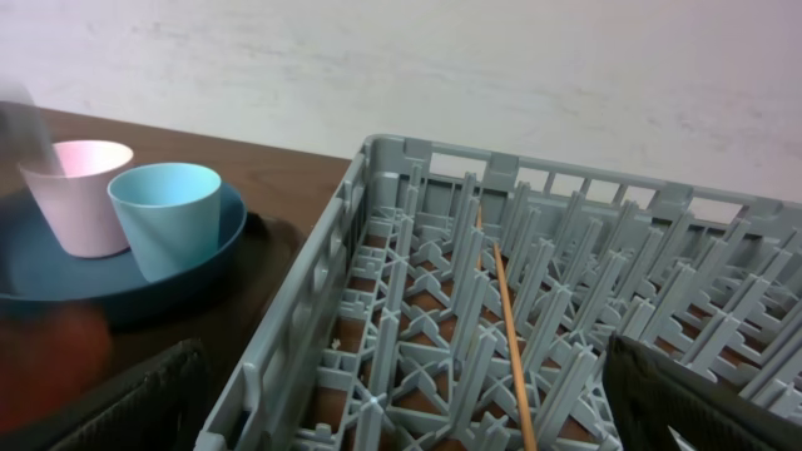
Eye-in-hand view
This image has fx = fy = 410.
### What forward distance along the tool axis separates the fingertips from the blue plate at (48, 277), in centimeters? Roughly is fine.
Approx. 20 cm

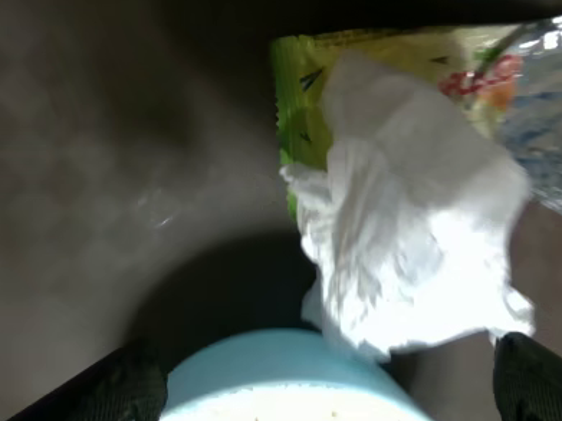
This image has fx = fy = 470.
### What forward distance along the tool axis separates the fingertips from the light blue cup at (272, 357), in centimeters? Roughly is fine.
Approx. 3 cm

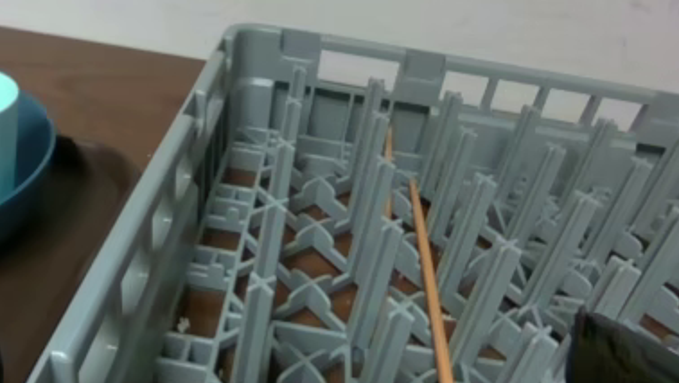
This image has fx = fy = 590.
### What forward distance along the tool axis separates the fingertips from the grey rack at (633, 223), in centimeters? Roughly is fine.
Approx. 30 cm

